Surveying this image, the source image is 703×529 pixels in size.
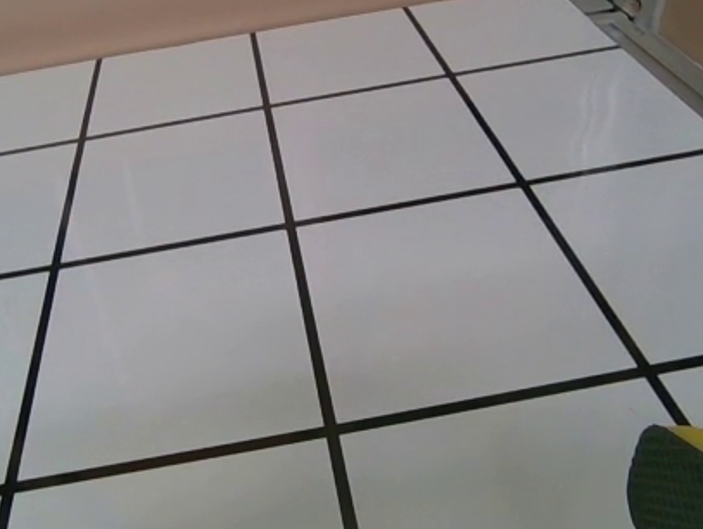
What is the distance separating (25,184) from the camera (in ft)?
1.057

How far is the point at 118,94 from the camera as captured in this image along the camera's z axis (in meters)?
0.382

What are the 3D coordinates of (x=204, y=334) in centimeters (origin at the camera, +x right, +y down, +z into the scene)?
(-5.3, 2.5, 24.6)

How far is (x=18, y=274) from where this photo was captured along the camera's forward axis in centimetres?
27.6

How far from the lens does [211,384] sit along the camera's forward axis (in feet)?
0.754

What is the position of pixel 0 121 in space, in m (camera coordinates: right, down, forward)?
(-0.200, -0.081, 0.368)

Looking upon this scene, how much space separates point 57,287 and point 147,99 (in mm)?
148

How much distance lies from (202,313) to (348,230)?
0.227 ft

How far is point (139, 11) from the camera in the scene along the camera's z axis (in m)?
0.430

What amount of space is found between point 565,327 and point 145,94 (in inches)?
10.41

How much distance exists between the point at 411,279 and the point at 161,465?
0.365 ft

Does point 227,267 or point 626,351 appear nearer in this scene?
point 626,351

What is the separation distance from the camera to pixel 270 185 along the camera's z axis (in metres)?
0.309

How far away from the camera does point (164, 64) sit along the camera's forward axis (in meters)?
0.406

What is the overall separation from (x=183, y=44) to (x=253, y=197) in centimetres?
20.5

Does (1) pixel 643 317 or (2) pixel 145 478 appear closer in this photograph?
(2) pixel 145 478

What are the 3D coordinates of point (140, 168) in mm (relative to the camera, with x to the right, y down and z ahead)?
(-104, -47, 326)

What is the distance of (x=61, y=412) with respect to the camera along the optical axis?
8.83 inches

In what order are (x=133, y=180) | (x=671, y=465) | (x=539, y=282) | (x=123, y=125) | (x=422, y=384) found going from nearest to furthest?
(x=671, y=465) < (x=422, y=384) < (x=539, y=282) < (x=133, y=180) < (x=123, y=125)

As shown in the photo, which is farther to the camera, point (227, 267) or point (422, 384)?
point (227, 267)

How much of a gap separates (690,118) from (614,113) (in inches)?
1.28

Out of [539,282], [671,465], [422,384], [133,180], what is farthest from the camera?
[133,180]

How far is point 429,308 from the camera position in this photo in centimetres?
24.9
